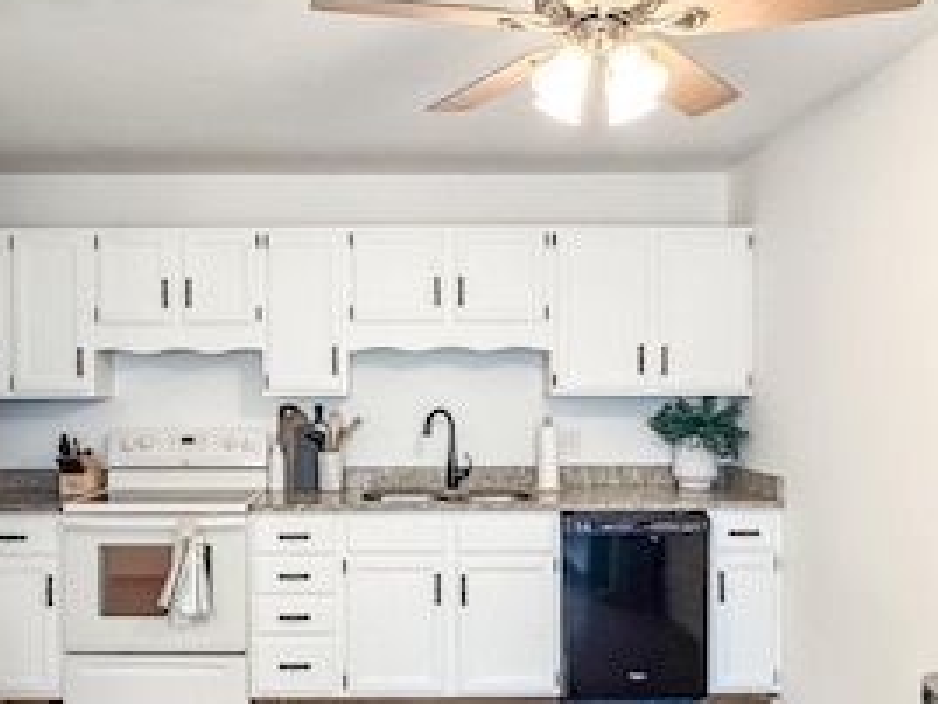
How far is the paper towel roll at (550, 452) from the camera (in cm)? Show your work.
Opposite edges: (548, 419), (548, 493)
Physical size ≈ 35.6 cm
Size in the image = 493 - 419 = 74 px
Focal length ≈ 980 px
Depth = focal length × physical size / size in the image = 980 × 35.6 / 74 = 471.5 cm
